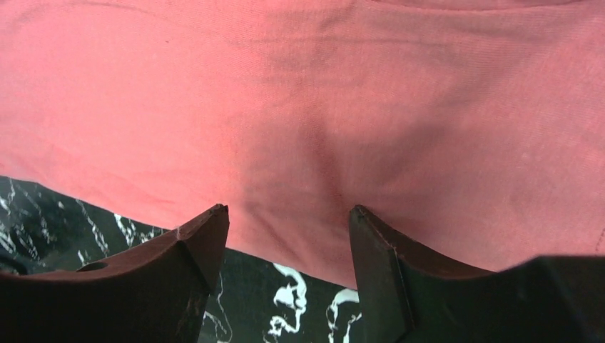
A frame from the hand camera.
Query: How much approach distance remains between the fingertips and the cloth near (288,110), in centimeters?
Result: 3.2 cm
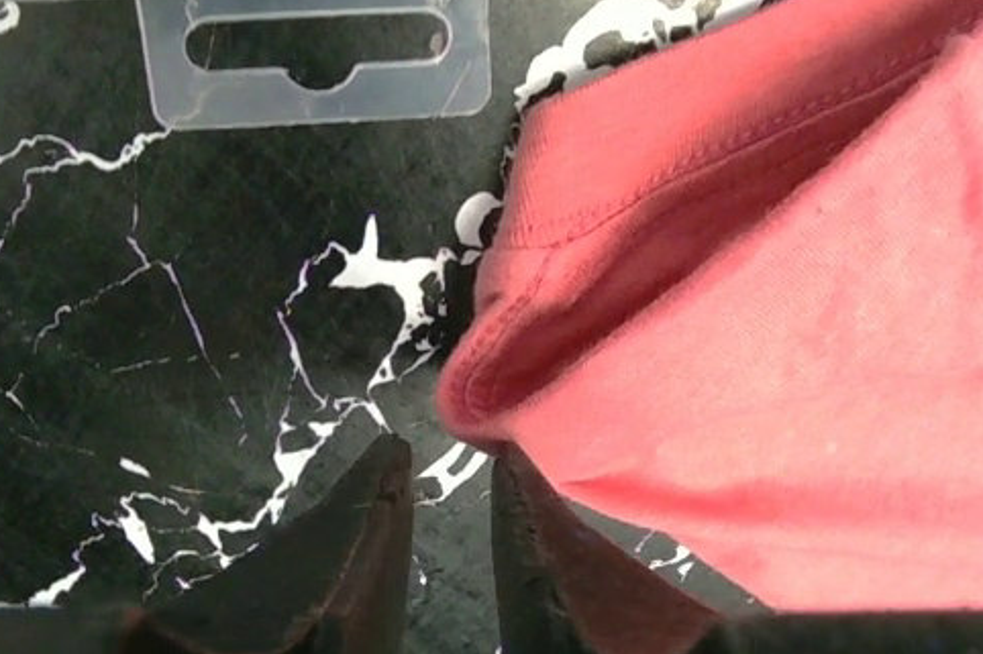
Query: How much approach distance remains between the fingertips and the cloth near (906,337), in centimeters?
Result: 2.5 cm
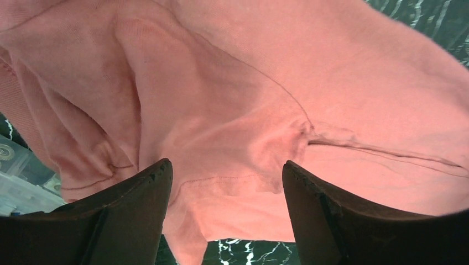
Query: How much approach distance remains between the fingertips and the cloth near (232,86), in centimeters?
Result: 4.6 cm
